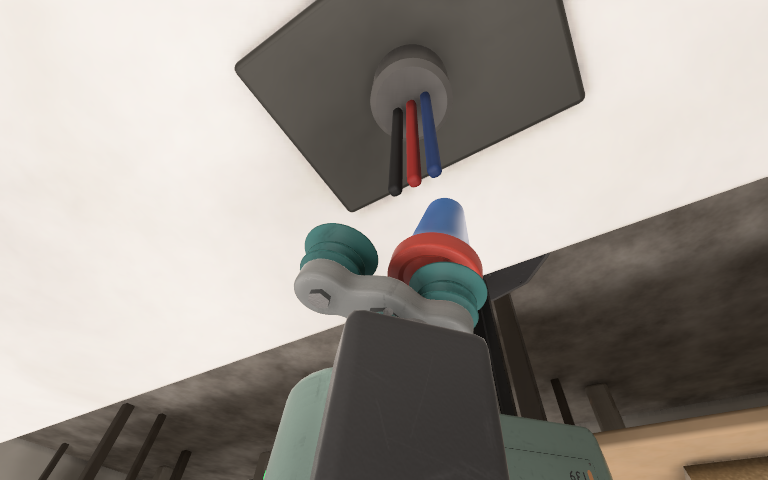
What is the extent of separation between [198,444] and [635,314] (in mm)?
3571

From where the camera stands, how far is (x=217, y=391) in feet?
8.240

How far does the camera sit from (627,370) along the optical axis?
2.107 metres

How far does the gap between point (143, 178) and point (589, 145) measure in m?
0.522

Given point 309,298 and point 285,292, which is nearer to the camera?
point 309,298

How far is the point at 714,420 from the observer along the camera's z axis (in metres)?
0.924

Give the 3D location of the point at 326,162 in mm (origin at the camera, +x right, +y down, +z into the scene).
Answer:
(-64, -86, 396)

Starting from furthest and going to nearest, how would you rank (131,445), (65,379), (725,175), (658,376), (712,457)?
(131,445) > (658,376) > (712,457) > (65,379) > (725,175)

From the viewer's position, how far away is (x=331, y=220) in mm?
470

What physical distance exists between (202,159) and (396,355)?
16.79 inches

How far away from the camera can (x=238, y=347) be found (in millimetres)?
682

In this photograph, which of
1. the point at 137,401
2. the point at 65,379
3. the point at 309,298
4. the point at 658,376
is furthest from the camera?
the point at 137,401

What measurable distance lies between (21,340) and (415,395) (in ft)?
3.189

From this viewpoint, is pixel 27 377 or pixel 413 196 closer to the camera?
pixel 413 196

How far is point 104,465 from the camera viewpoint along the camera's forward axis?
3729mm

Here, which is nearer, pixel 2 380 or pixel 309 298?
pixel 309 298

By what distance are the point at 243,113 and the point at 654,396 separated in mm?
2922

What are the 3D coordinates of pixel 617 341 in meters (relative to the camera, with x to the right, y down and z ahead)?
(1.260, 0.548, 1.924)

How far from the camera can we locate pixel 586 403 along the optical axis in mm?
2395

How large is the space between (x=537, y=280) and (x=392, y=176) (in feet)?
5.259

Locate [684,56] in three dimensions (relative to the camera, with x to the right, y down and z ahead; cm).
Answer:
(27.5, -16.8, 32.7)

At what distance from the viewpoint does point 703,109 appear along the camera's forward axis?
357mm

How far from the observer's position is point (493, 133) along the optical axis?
0.366 meters
